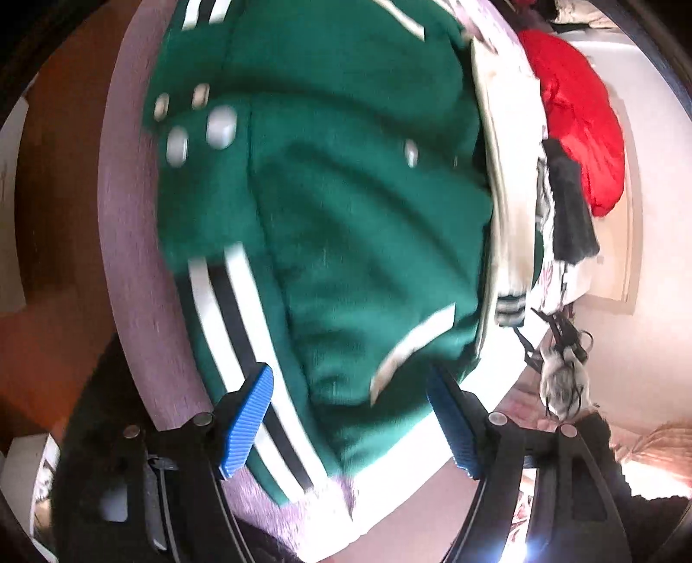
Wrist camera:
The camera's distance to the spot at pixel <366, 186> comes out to seventeen centimetres.
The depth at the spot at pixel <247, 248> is fifteen centimetres.
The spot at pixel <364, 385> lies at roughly twenty centimetres from the camera.
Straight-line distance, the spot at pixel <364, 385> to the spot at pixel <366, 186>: fifteen centimetres.
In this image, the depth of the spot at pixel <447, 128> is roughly twenty-two centimetres.
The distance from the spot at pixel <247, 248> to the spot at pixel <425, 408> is twenty-one centimetres.
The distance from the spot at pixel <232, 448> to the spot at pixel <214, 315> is eleven centimetres.
